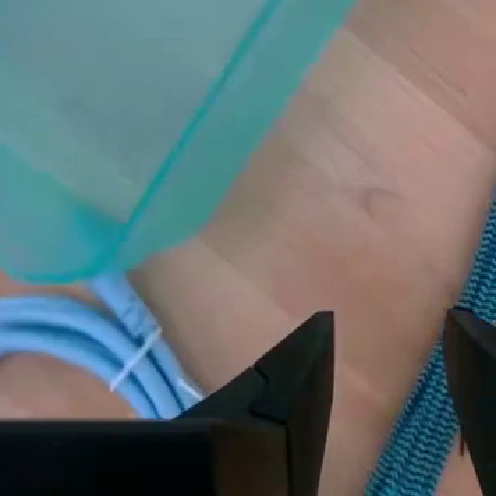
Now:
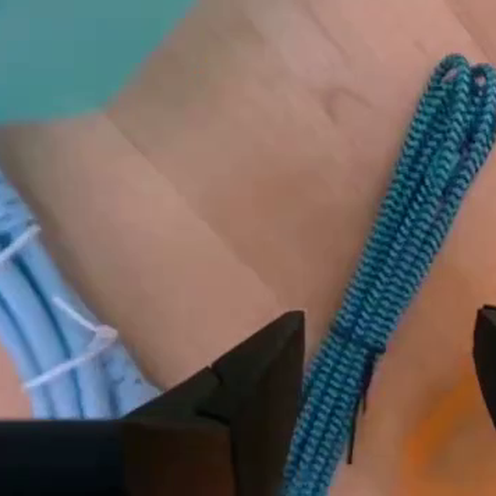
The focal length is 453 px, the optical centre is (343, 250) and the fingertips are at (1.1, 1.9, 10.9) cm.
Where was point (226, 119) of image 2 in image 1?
[287, 226]
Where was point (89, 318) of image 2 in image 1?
[200, 392]
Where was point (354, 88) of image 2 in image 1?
[384, 187]
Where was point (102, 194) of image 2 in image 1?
[203, 298]
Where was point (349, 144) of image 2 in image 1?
[388, 231]
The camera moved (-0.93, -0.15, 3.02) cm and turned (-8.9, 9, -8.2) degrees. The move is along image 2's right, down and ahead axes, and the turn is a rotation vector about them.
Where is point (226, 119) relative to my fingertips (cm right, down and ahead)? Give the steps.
Match in image 1: (287, 226)
Lens distortion: small
With the camera's turn undone = (287, 226) rotated by (8.9, -9, 8.2) degrees = (220, 139)
Parallax in y = 139 - 119 = 20 px
Pixels from centre = 139 - 250 = -111 px
Depth = (focal length * move down - pixels from centre * move ahead) / parallax = (453 * (-0.15) - (-111) * 3.02) / 20 = (-67.95 - (-335.22)) / 20 = 267.27 / 20 = 13.4 cm
Right of the camera = (x - centre x) * depth / focal length = (226 - 343) * 13.4 / 453 = -3.5 cm
Down from the camera = (y - centre y) * depth / focal length = (119 - 250) * 13.4 / 453 = -3.9 cm
From the fingertips = (right, down, depth) - fingertips = (-3.5, -3.9, 13.4) - (1.1, 1.9, 10.9) = (-4.6, -5.8, 2.5) cm
Between the fingers? no
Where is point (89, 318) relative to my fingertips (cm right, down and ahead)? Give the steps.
Match in image 1: (200, 392)
Lens distortion: small, but there's too little parallax to triangulate reliably
Estimated depth ≈ 12.3 cm
Right of the camera = (x - centre x) * depth / focal length = (89 - 343) * 12.3 / 453 = -6.9 cm
Down from the camera = (y - centre y) * depth / focal length = (318 - 250) * 12.3 / 453 = 1.8 cm
From the fingertips = (right, down, depth) - fingertips = (-6.9, 1.8, 12.3) - (1.1, 1.9, 10.9) = (-8.0, -0.1, 1.4) cm
Between the fingers? no
